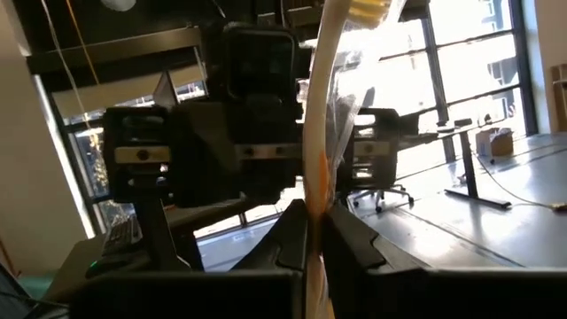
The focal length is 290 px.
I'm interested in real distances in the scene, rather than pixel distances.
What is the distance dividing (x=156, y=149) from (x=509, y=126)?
5.497m

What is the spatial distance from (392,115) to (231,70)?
0.116m

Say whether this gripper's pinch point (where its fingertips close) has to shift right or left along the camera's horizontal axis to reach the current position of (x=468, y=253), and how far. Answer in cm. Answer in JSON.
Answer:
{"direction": "right", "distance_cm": 131.4}

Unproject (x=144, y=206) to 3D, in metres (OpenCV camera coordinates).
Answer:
(-0.250, 0.082, 0.496)

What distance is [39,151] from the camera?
2.805 meters

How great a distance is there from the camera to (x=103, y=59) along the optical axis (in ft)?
10.024

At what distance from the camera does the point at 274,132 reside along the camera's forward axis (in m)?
0.191

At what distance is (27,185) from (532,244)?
436.0 centimetres

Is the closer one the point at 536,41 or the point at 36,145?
the point at 36,145

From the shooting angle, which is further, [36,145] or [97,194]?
[97,194]

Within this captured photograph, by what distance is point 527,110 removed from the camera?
14.536ft

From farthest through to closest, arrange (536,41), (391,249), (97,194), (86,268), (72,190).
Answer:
(536,41) → (97,194) → (72,190) → (86,268) → (391,249)

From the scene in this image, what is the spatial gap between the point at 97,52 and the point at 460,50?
4.648 metres

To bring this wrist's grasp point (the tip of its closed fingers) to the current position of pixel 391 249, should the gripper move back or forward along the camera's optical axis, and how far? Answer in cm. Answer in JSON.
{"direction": "back", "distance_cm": 4.2}

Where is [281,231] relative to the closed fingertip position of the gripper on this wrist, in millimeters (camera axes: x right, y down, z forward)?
(-13, 1, -34)

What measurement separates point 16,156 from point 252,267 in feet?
12.283

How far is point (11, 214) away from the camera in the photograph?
273.6 cm

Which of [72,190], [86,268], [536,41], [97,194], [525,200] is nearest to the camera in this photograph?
[86,268]

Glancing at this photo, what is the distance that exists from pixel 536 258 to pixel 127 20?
4.169 m

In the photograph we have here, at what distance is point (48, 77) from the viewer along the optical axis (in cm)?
298.7

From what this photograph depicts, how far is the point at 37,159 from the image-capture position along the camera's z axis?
2801mm

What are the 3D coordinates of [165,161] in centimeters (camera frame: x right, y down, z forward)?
(-7.4, 0.2, 17.2)

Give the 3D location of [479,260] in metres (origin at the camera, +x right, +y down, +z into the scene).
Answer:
(1.342, 0.712, 2.004)

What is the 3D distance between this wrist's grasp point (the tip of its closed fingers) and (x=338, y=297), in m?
0.037

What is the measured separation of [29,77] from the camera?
275.5 cm

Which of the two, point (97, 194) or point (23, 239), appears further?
point (97, 194)

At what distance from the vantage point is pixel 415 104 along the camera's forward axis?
399.8cm
